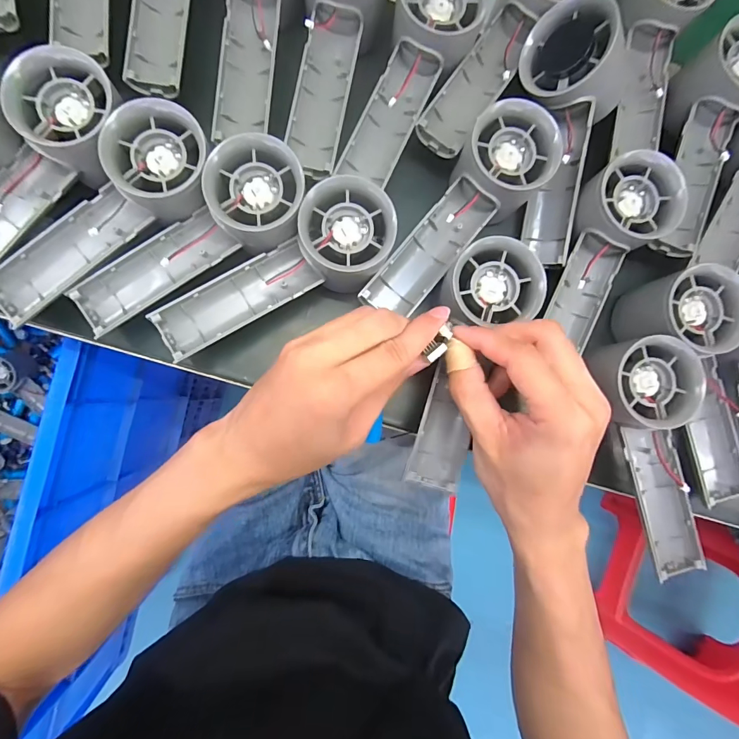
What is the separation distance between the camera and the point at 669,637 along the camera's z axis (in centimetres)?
108.9

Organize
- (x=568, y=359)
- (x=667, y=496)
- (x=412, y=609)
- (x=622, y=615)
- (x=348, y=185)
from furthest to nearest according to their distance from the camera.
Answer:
(x=622, y=615)
(x=412, y=609)
(x=667, y=496)
(x=348, y=185)
(x=568, y=359)

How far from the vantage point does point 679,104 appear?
29.1cm

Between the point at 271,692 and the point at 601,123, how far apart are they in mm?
472

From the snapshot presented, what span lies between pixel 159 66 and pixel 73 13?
60mm

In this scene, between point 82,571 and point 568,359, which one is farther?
point 82,571

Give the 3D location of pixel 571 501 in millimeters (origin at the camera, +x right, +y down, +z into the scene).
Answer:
(115, 75, 226)

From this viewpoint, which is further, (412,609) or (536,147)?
(412,609)

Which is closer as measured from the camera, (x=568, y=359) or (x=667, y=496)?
(x=568, y=359)

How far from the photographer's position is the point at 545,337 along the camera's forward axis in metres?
0.212

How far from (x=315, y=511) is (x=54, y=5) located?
17.09 inches

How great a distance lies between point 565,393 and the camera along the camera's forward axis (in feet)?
0.637

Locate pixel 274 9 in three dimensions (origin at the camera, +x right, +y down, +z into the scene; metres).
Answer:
(-0.062, -0.236, 0.260)

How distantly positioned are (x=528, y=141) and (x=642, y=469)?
23.3cm

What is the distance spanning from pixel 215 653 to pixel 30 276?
0.288 metres

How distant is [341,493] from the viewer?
1.335ft

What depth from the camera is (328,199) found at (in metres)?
0.237

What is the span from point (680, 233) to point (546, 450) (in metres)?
0.211

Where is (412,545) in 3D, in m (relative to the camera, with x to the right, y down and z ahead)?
(0.045, 0.181, 0.408)

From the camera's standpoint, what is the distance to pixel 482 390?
219 mm

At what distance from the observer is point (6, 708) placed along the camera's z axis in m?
0.229

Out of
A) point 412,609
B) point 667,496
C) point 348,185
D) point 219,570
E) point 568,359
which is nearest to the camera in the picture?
point 568,359

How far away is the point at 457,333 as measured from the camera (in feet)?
0.743
